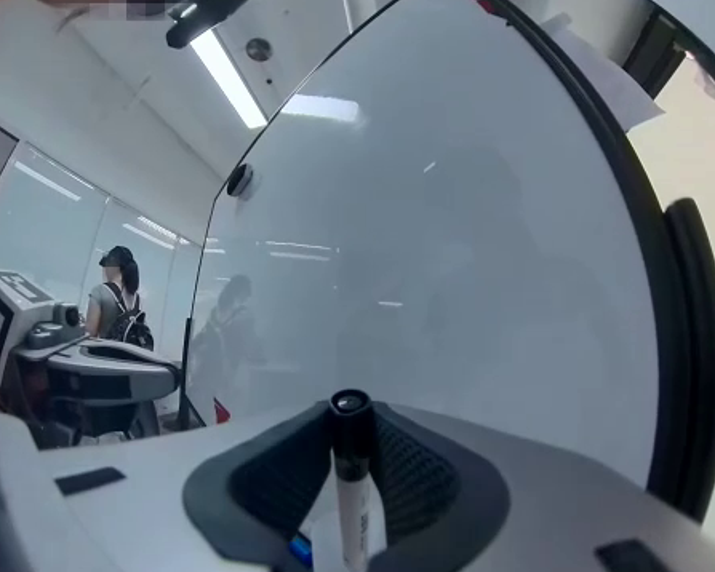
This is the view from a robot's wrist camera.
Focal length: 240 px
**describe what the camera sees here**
A wide-angle view of a white marker with a black cap at a dark gripper, in front of a large glossy white board, with a person wearing a backpack standing off to the left.

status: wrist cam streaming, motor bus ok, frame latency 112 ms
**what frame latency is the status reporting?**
Frame latency is 112 ms.

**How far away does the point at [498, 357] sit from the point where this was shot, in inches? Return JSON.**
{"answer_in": 5.5}

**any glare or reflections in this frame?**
Yes, the ceiling lights reflect off the big glossy white panel.

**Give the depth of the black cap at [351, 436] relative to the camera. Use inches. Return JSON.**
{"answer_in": 3.9}

